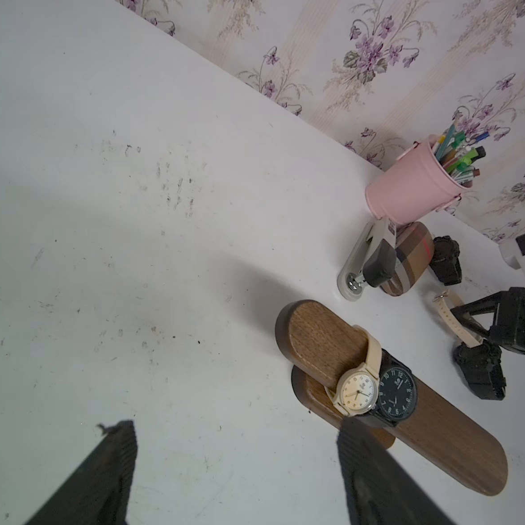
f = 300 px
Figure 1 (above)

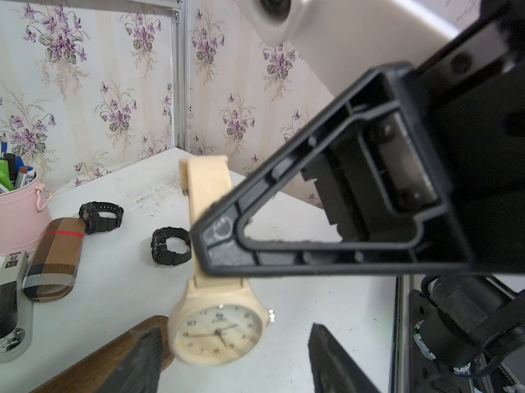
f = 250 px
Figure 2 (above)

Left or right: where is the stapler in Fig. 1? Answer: right
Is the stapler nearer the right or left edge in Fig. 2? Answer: left
